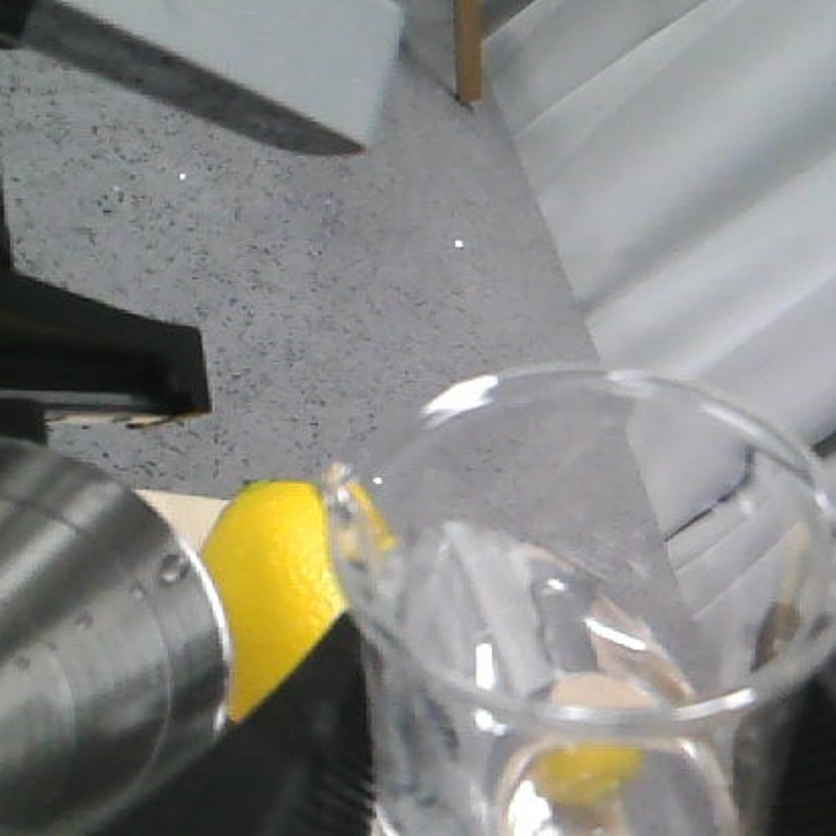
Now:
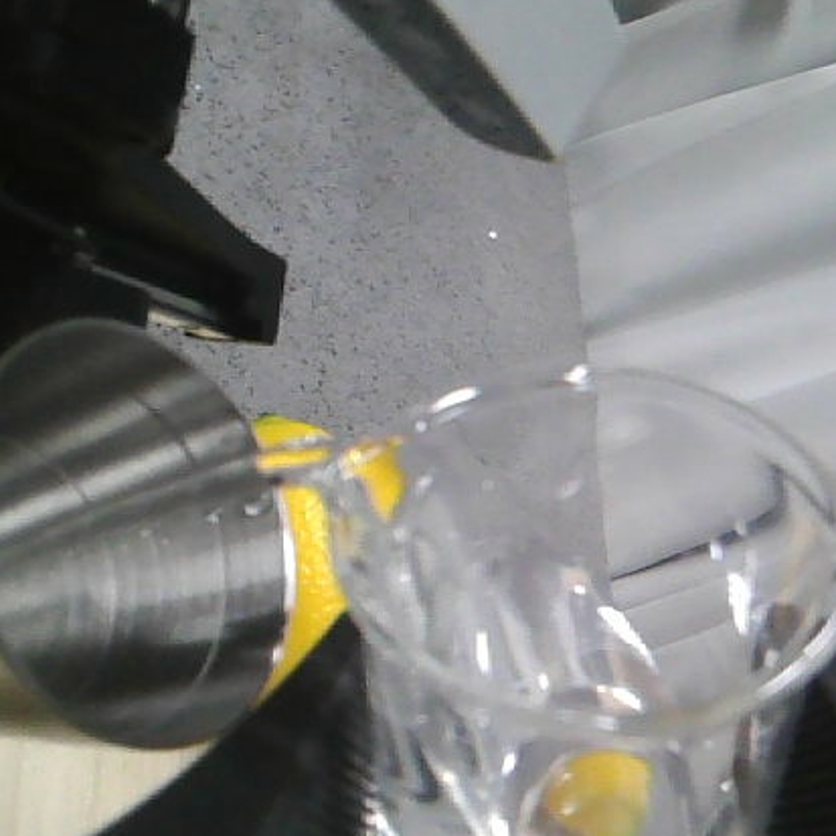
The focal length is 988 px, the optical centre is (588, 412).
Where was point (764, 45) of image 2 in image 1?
out of view
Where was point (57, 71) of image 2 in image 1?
moved
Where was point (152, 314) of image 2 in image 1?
[65, 418]
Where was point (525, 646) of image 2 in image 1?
moved
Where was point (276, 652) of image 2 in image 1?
[220, 712]
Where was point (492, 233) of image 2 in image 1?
[458, 242]
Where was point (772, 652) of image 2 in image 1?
moved
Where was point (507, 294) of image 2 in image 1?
[488, 296]
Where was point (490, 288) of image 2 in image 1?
[470, 295]
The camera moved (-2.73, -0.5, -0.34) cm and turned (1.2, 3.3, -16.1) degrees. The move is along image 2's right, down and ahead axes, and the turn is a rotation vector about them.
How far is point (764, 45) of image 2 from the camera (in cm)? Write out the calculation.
Match in image 1: out of view, so can't triangulate
Depth: about 78.4 cm
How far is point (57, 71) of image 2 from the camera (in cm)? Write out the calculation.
Match in image 1: it moved, so can't triangulate
Depth: about 12.9 cm
